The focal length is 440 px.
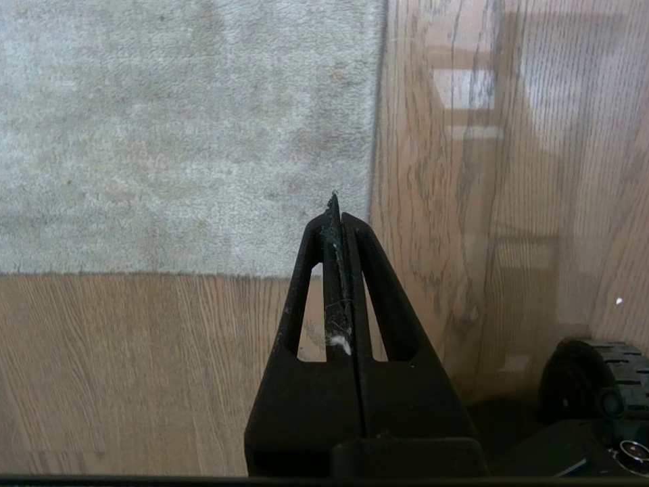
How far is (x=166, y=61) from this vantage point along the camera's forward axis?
434mm

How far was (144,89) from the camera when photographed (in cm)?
44.2

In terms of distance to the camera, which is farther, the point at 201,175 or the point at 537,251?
the point at 537,251

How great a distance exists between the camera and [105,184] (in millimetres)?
472

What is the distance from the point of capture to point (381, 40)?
0.438 meters

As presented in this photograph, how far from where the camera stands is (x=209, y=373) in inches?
22.29

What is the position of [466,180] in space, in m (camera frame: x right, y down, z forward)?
(0.157, -0.069, 0.495)

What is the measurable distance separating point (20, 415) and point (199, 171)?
1.469 ft

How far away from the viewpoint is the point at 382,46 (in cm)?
44.1

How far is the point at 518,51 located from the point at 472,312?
0.296 metres

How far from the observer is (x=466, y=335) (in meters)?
0.559

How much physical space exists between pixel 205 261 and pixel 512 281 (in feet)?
1.195

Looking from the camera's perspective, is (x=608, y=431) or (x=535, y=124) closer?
(x=608, y=431)

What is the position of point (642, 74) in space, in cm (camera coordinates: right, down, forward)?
(32.4, -17.3, 46.4)

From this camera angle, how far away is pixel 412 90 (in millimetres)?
463

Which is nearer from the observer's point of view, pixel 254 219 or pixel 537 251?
pixel 254 219

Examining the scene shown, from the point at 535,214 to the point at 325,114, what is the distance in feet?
0.870

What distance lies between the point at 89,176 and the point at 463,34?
0.421m

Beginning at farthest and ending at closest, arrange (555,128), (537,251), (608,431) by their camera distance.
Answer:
(537,251)
(555,128)
(608,431)

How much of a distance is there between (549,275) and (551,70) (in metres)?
0.230

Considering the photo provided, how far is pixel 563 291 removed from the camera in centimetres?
54.2

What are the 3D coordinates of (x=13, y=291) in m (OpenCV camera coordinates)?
(-0.390, 0.061, 0.524)

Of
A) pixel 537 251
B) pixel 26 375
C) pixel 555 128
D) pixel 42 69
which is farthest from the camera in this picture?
pixel 26 375
